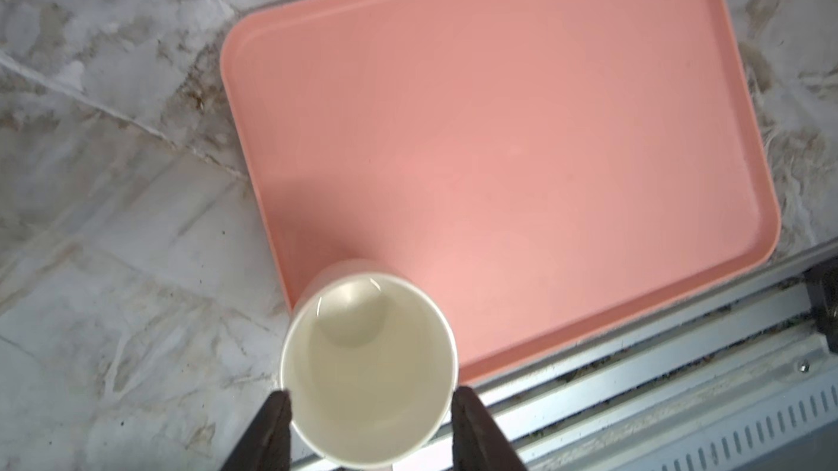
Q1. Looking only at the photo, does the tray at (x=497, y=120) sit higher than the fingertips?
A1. Yes

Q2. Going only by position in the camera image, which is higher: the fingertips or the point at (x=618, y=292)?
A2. The point at (x=618, y=292)

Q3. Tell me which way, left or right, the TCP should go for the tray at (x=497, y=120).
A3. Right

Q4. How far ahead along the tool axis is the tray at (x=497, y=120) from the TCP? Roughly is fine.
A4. 23 cm

